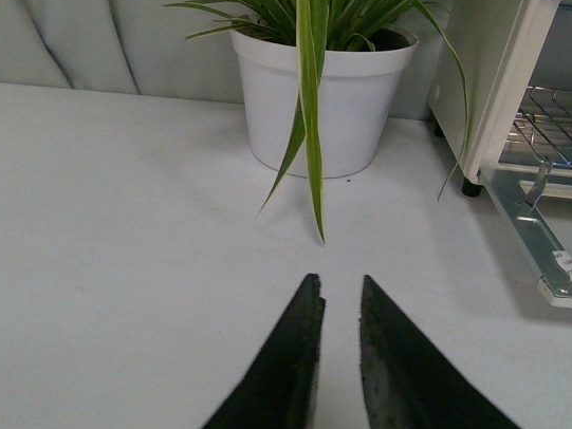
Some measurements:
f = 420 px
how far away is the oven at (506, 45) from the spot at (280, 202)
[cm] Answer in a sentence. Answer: A string stretched from the spot at (280, 202) to the oven at (506, 45) would measure 22.7 centimeters.
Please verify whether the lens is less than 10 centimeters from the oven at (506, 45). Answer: Nope.
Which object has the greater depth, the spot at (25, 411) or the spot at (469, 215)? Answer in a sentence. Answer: Of the spot at (25, 411) and the spot at (469, 215), the one with the larger depth is the spot at (469, 215).
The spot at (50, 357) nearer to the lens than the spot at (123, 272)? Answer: Yep.
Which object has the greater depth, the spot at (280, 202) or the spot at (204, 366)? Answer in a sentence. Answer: Between the spot at (204, 366) and the spot at (280, 202), the one that lies farther from the camera is the spot at (280, 202).
